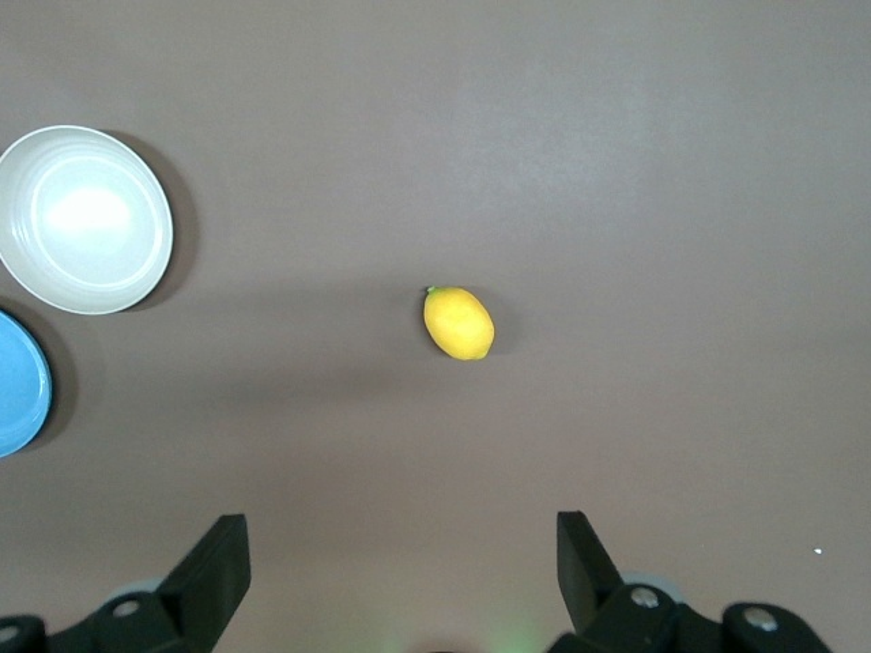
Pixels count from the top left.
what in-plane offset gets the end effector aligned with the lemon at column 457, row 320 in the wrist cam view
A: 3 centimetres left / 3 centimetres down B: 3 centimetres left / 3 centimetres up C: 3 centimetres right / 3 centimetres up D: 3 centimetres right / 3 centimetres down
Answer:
C: 3 centimetres right / 3 centimetres up
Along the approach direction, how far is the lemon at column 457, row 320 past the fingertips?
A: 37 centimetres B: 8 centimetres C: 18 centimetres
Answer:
A: 37 centimetres
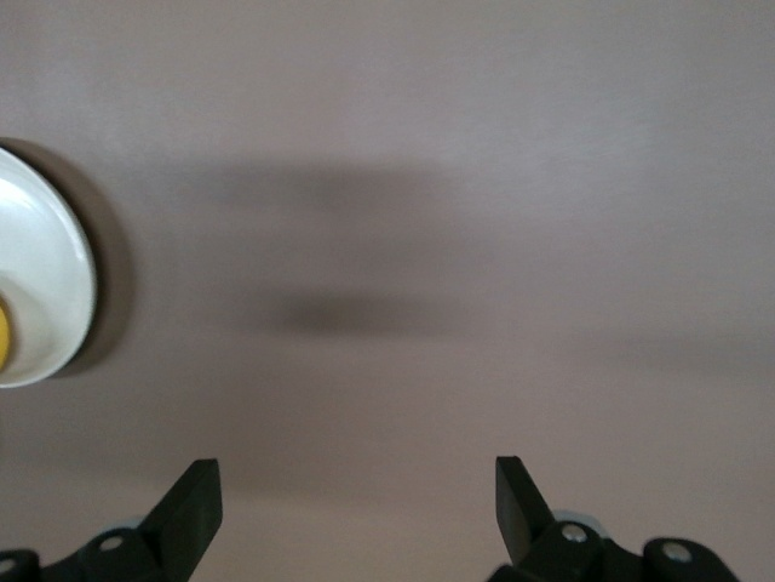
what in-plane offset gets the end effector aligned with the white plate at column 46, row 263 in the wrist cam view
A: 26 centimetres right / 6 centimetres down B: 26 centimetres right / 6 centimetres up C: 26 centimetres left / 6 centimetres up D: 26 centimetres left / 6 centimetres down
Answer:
C: 26 centimetres left / 6 centimetres up
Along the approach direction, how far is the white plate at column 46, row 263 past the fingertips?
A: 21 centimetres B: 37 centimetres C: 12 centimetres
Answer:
A: 21 centimetres
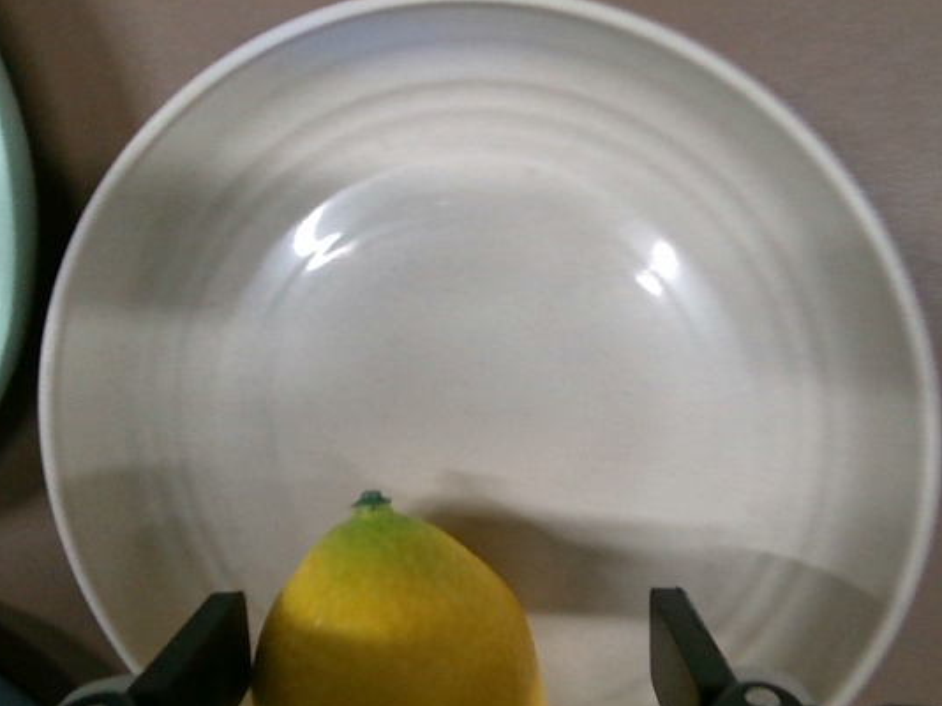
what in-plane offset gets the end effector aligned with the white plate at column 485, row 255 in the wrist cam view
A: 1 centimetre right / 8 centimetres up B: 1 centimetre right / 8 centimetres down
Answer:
A: 1 centimetre right / 8 centimetres up
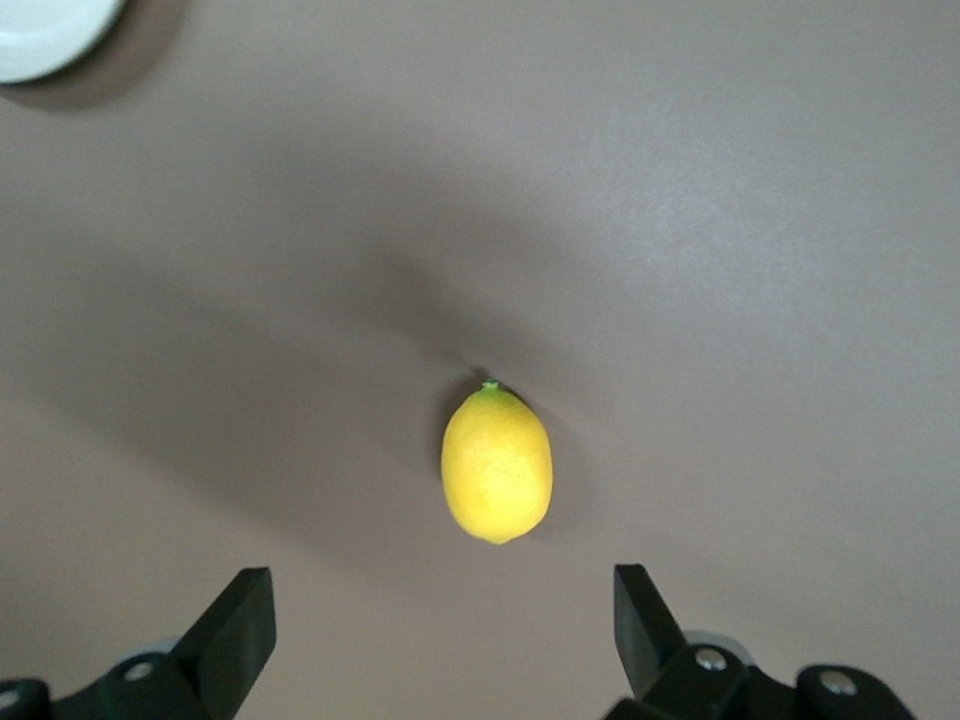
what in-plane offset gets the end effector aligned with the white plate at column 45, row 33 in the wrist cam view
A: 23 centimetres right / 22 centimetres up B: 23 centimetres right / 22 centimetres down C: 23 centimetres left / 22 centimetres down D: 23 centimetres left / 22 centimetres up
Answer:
D: 23 centimetres left / 22 centimetres up
